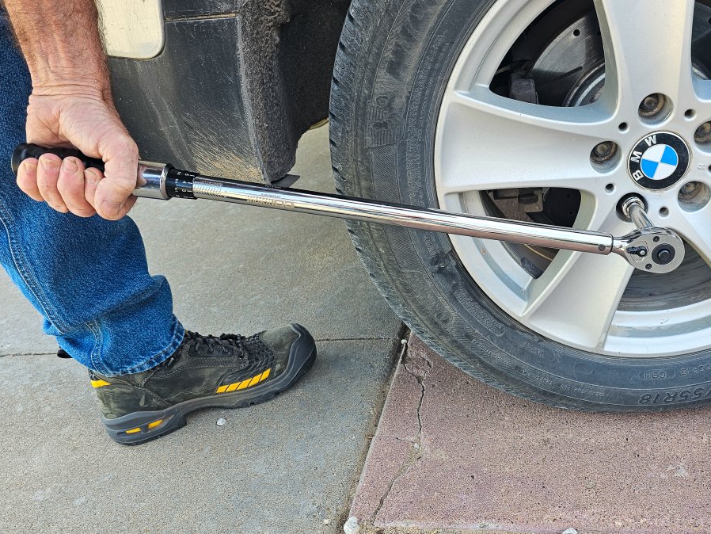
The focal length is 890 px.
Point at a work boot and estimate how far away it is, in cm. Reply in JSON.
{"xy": [203, 381], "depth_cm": 109.1}
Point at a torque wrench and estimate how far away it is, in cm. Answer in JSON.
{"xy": [202, 186], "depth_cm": 83.3}
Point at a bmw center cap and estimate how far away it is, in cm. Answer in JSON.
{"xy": [659, 161], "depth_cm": 90.7}
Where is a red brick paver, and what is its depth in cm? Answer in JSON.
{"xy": [555, 467], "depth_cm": 96.2}
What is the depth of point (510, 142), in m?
0.903
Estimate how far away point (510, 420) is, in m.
1.025
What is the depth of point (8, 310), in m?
1.347
